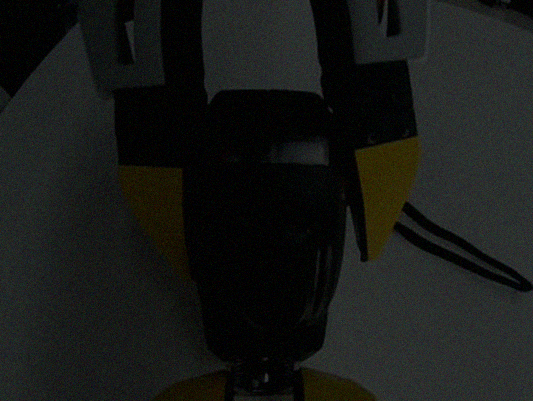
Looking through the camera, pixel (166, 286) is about 0.149 m away.
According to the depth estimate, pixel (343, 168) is 0.109 m from the camera.
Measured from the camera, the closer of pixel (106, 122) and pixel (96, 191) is pixel (96, 191).
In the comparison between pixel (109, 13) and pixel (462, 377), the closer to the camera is pixel (109, 13).
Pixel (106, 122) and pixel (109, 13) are 0.162 m apart.
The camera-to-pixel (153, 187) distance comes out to 0.099 m.
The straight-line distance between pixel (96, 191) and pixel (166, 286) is 0.078 m.
